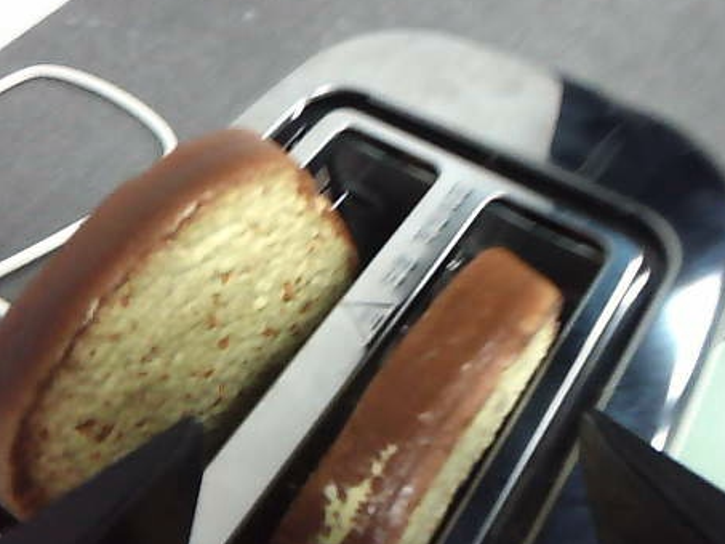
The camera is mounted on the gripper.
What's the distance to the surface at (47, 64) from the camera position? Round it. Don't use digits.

fifty-three centimetres

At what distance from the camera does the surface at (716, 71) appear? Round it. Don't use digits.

forty-seven centimetres

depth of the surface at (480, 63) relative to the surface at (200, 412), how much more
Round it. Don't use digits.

four centimetres

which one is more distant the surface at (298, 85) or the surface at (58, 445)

the surface at (298, 85)

